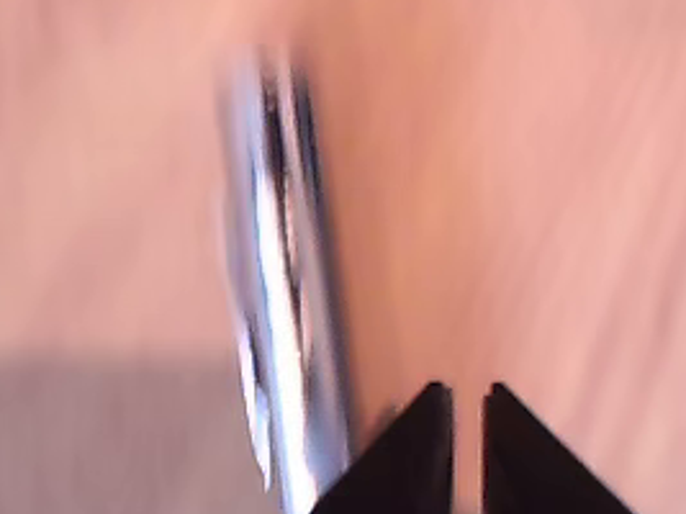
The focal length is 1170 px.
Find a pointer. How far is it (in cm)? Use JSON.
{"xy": [283, 296], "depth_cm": 20.7}
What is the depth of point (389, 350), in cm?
21.6
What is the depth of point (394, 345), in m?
0.216
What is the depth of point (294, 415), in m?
0.212
